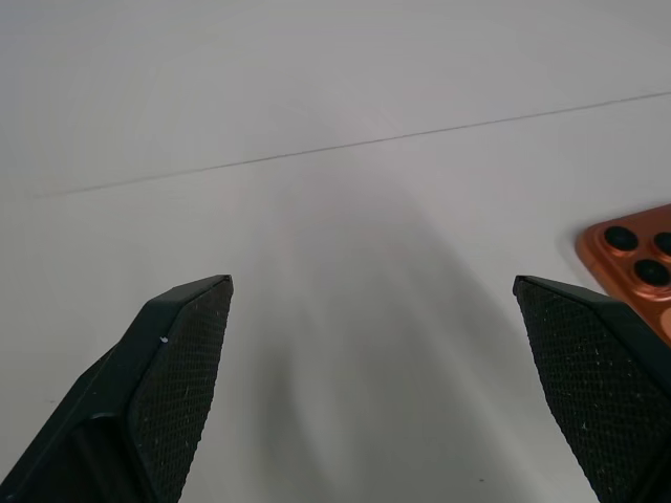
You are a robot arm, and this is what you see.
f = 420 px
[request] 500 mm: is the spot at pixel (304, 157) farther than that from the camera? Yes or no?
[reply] No.
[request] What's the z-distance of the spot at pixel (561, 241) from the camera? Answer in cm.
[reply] The depth is 18.7 cm.
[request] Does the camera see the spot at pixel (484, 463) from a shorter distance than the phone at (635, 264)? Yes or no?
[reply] Yes.
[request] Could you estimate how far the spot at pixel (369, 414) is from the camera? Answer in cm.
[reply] Maybe 14.2 cm.
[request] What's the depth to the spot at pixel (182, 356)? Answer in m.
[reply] Close to 0.071 m.
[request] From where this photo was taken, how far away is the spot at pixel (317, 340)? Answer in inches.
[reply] Estimated at 6.3 in.
